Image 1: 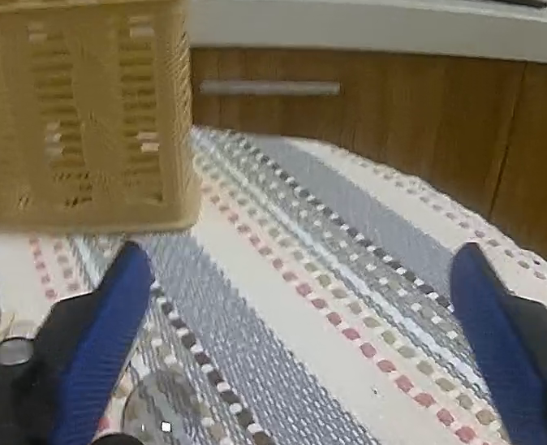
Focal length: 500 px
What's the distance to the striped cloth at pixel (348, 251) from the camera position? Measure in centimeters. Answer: 29.7 cm
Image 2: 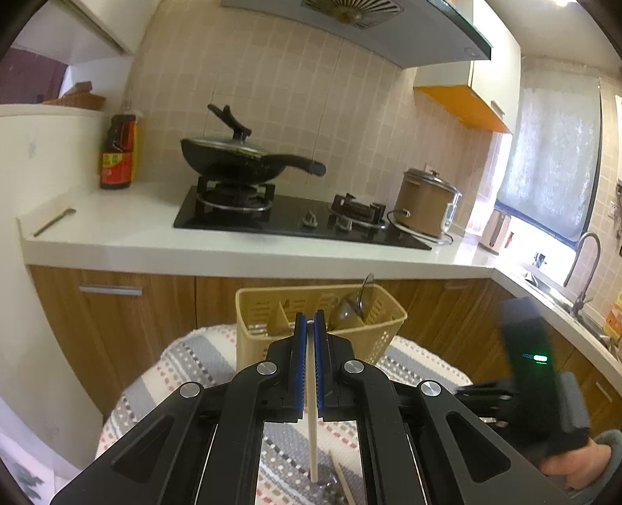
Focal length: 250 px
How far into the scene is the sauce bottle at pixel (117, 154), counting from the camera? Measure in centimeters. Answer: 52.8 cm
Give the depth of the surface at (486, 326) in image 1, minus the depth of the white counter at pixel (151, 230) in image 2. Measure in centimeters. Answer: -29.5 cm
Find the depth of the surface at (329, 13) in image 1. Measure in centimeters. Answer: 44.8 cm
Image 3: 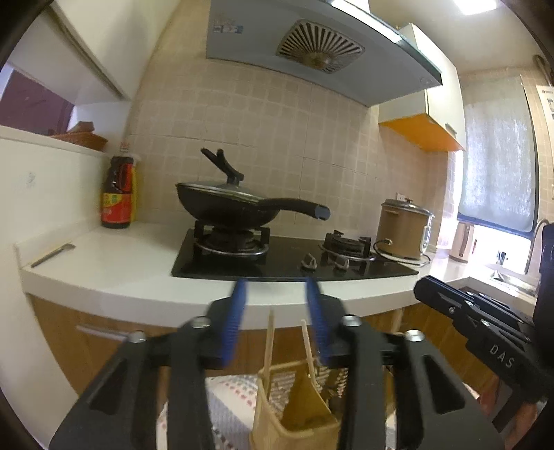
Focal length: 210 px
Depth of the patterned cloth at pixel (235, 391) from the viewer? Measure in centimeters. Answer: 24.1 cm
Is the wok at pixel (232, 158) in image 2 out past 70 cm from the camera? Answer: no
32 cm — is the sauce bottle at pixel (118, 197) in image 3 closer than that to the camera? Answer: no
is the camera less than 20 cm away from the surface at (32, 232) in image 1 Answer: no
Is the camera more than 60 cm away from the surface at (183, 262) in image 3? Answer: no
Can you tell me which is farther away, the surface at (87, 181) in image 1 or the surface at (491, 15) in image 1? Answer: the surface at (491, 15) in image 1
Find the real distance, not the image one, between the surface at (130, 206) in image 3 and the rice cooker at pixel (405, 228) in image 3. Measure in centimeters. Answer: 108.3 cm
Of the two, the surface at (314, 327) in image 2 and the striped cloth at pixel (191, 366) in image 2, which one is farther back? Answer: the striped cloth at pixel (191, 366) in image 2
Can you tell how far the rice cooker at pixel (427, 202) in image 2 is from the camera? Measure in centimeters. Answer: 89.0 cm
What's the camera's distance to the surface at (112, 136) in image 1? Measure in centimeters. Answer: 26.7 cm
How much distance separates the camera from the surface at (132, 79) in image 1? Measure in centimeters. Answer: 24.9 cm
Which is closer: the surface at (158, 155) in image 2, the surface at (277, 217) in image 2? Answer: the surface at (277, 217) in image 2
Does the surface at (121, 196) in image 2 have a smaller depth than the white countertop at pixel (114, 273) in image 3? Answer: no
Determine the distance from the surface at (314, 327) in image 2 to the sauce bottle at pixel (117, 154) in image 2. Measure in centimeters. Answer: 79.4 cm
